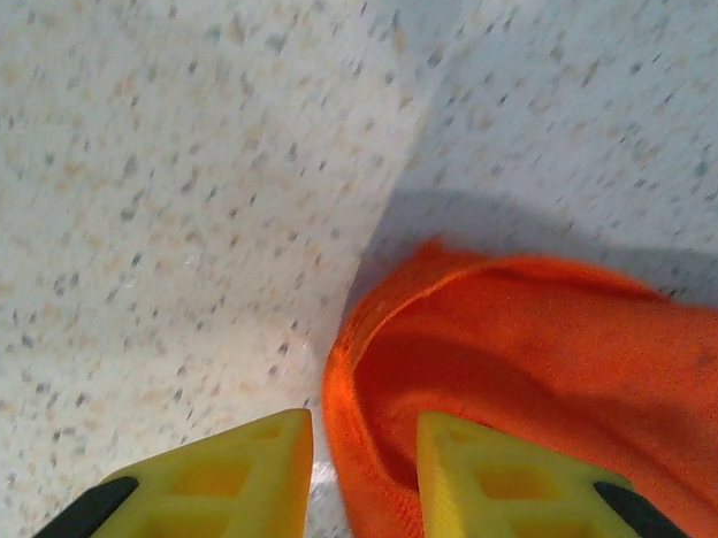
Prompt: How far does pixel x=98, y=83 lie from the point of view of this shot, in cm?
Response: 10

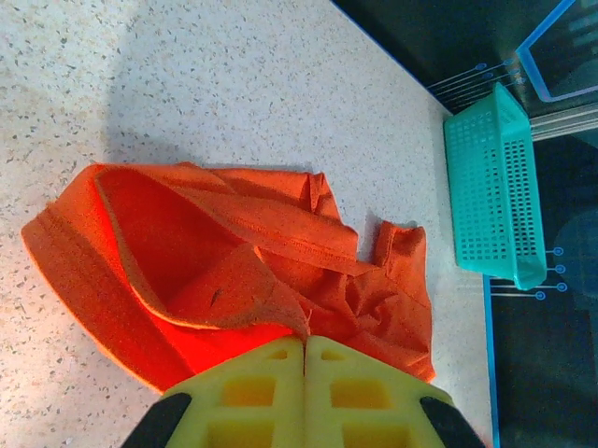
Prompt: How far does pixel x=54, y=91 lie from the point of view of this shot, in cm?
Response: 22

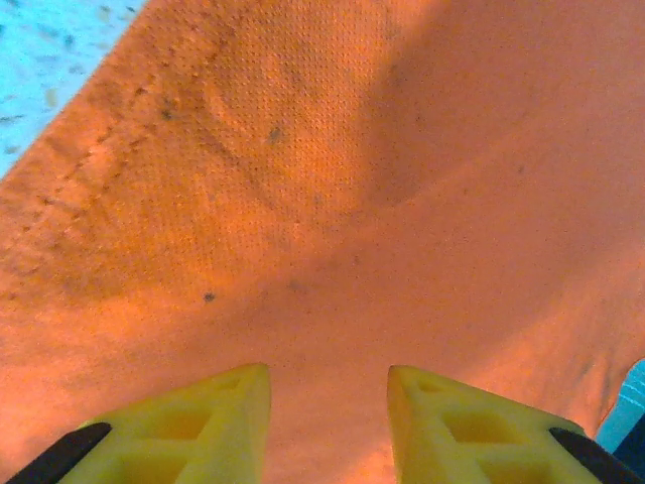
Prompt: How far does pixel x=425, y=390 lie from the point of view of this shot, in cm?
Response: 8

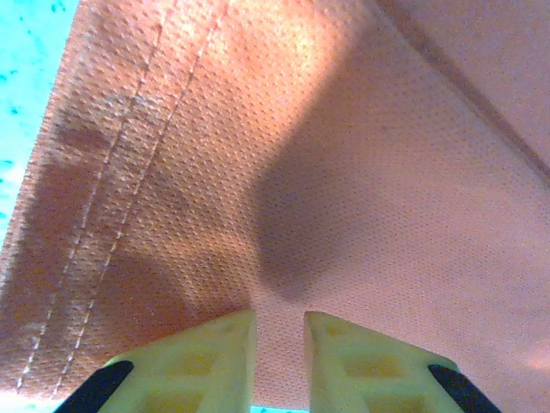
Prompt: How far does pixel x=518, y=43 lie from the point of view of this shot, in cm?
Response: 8

